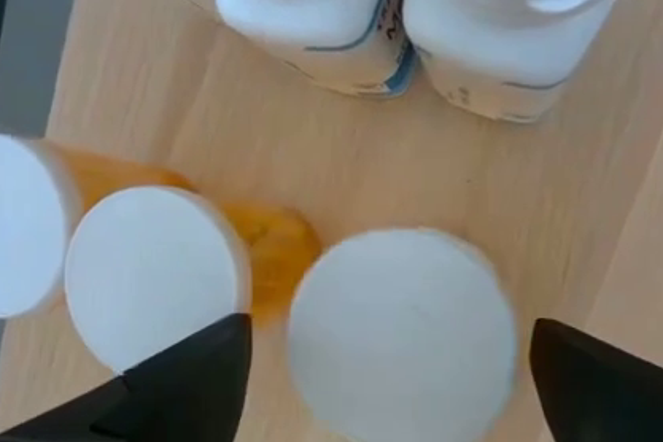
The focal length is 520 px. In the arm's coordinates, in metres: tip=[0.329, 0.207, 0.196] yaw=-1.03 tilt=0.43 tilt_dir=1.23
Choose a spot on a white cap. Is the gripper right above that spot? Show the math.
White cap: pixel (403, 344)
Going straight down, the gripper lands at: (393, 342)
Gap right in the picture ≈ 0.005 m
Gap up in the picture ≈ 0.002 m
Picture right, in the arm's axes = (cos(yaw), sin(yaw)) = (cos(-1.03), sin(-1.03)) = (0.515, -0.857)
Picture up, in the arm's axes = (-sin(yaw), cos(yaw)) = (0.857, 0.515)
Move = gap right × picture right + gap up × picture up = 0.005 × (0.515, -0.857) + 0.002 × (0.857, 0.515) = (0.004, -0.003) m
New position = tip + move = (0.329, 0.207) + (0.004, -0.003) = (0.333, 0.204) m
Length of the move = √(0.004² + (-0.003)²) = 0.005 m
Lined up (within 0.02 m)? 0.005 < 0.02, so yes
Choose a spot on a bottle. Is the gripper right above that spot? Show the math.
Bottle: pixel (315, 10)
Going straight down, the gripper lands at: (393, 342)
Gap right in the picture ≈ -0.013 m
Gap up in the picture ≈ 0.067 m
Picture right, in the arm's axes = (cos(yaw), sin(yaw)) = (cos(-1.03), sin(-1.03)) = (0.515, -0.857)
Picture up, in the arm's axes = (-sin(yaw), cos(yaw)) = (0.857, 0.515)
Move = gap right × picture right + gap up × picture up = -0.013 × (0.515, -0.857) + 0.067 × (0.857, 0.515) = (0.051, 0.046) m
New position = tip + move = (0.329, 0.207) + (0.051, 0.046) = (0.380, 0.253) m
Length of the move = √(0.051² + 0.046²) = 0.069 m
Lined up (within 0.02 m)? 0.069 ≥ 0.02, so no
